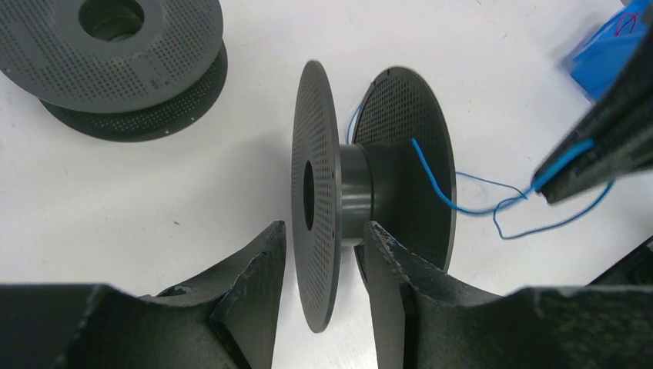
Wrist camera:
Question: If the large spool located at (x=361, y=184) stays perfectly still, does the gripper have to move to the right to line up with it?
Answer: Yes

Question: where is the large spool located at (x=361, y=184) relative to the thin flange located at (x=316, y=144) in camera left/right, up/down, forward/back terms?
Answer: Right: 1.2in, down: 1.0in, forward: 1.1in

